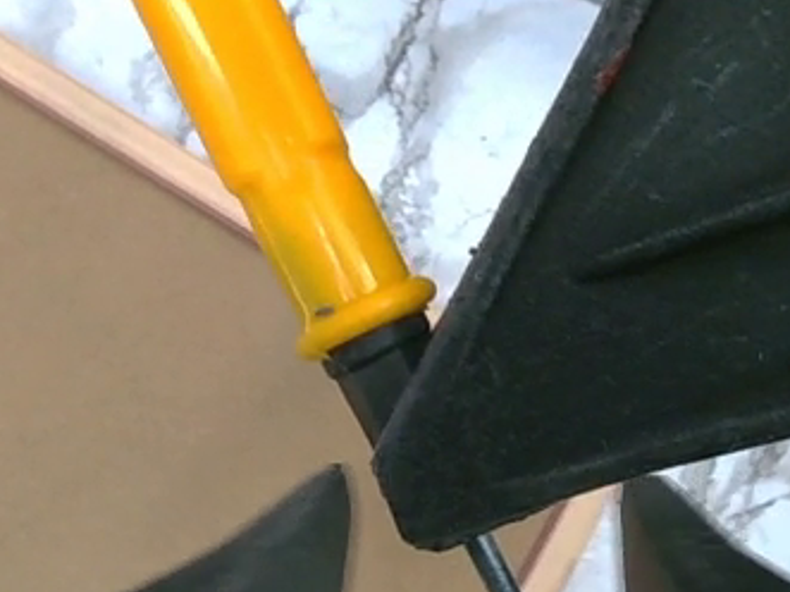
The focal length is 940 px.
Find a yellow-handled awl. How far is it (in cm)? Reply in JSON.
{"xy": [227, 60], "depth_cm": 10.6}
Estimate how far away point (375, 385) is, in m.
0.112
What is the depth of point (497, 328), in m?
0.105
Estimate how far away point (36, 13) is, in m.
0.384
